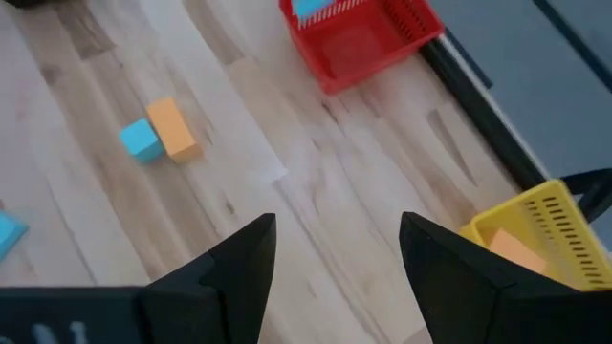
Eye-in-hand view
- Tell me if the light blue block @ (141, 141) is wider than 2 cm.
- Yes.
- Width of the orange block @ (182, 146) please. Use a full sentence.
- Measured across, the orange block @ (182, 146) comes to 3 cm.
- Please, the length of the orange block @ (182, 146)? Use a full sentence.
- The length of the orange block @ (182, 146) is about 7 cm.
